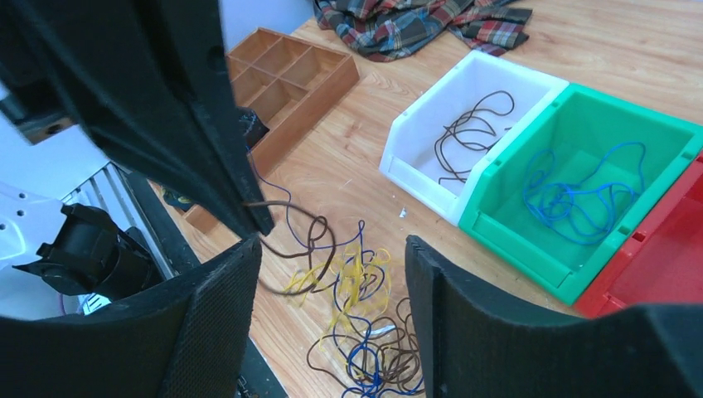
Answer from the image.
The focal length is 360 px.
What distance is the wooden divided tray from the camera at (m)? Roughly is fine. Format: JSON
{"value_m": 0.59}

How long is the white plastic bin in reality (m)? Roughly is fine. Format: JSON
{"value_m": 0.19}

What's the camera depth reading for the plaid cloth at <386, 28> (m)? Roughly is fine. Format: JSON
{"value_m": 0.60}

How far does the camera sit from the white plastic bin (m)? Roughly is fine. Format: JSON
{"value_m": 0.42}

